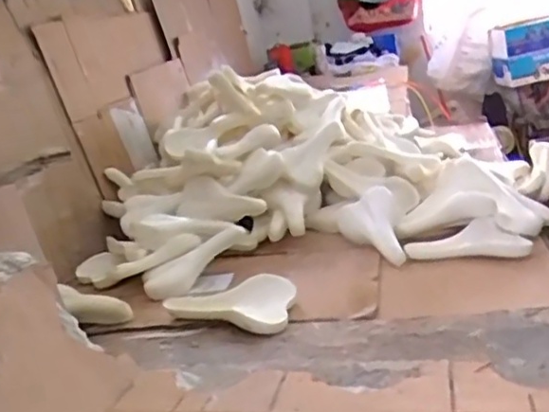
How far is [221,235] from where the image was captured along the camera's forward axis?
154.6 centimetres

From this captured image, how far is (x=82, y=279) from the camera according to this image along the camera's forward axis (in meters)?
1.653

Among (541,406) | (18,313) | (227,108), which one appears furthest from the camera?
(227,108)

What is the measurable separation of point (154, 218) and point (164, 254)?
0.556 ft

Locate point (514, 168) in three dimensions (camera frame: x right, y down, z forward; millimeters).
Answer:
(673, -106, 1746)

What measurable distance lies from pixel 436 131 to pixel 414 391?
5.396 feet

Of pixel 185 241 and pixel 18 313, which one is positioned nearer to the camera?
pixel 18 313

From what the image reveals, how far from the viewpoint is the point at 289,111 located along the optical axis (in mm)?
2015

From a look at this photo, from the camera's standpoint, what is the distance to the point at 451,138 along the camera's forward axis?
236.9 cm

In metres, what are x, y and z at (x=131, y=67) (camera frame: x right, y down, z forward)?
(-0.530, -0.513, 2.325)

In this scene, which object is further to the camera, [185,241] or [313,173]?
[313,173]

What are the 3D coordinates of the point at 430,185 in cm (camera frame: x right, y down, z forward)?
(42.8, -5.7, 171.8)

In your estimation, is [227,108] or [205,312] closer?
[205,312]

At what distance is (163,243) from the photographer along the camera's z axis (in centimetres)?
155.4

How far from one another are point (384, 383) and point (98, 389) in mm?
431

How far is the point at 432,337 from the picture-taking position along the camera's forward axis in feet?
3.492

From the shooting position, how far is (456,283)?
1.273 metres

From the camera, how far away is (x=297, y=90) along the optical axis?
2.058 metres

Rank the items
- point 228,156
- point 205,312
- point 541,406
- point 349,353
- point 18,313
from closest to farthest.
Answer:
point 541,406, point 18,313, point 349,353, point 205,312, point 228,156

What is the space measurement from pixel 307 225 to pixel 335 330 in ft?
1.898

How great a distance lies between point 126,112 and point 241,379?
1478mm

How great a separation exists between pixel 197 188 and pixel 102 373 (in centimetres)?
82.0

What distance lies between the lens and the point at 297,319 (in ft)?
3.995
